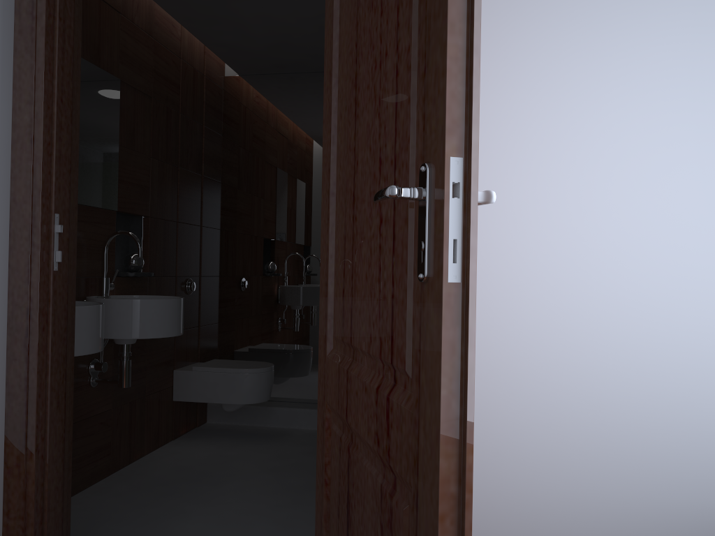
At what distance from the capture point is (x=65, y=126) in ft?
4.98

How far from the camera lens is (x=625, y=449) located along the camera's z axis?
4.14 feet

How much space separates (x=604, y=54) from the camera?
128cm

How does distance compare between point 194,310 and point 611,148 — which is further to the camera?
point 194,310

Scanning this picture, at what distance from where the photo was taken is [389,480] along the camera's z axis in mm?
862

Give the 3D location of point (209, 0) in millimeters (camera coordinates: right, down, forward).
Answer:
(-730, -1317, 3046)

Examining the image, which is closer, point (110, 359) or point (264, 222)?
point (110, 359)

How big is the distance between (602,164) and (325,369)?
2.32 feet

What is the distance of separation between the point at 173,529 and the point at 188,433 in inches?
55.9

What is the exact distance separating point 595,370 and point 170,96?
116 inches

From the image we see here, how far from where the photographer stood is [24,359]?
4.75ft

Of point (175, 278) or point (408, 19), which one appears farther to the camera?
point (175, 278)

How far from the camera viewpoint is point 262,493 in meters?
2.77

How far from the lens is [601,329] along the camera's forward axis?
127cm

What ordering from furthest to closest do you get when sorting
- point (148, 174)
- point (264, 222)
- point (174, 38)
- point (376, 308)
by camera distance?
point (264, 222), point (174, 38), point (148, 174), point (376, 308)

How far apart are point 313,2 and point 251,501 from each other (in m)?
2.36

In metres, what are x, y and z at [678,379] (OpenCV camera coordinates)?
(0.65, 0.22, 1.25)

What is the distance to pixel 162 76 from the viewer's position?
3.40 m

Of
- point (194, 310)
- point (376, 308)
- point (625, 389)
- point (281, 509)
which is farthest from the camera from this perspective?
point (194, 310)

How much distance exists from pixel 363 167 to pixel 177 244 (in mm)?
2795

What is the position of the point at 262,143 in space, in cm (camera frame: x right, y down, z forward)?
(-64, -84, 416)

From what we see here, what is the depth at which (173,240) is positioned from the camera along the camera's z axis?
3560mm

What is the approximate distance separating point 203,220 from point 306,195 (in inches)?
26.9
